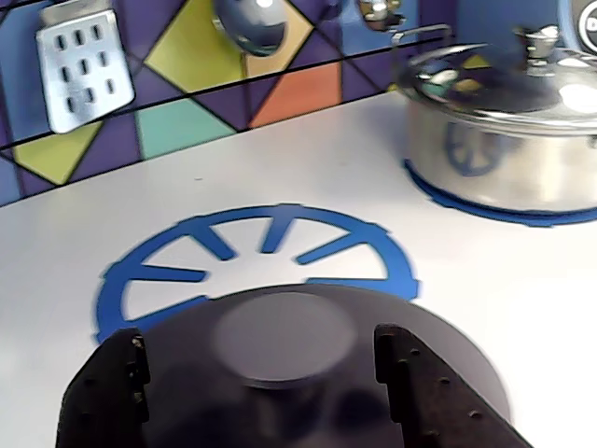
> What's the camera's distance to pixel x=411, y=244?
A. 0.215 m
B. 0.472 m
A.
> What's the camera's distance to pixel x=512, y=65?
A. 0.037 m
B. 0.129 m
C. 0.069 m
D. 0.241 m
D.
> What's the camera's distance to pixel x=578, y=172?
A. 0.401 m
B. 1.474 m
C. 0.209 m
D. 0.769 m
C.
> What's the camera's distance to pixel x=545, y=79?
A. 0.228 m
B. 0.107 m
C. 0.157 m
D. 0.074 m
A.
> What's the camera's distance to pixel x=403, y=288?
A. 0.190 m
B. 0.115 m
A.
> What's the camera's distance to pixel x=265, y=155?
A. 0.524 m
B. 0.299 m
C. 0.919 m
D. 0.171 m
B.
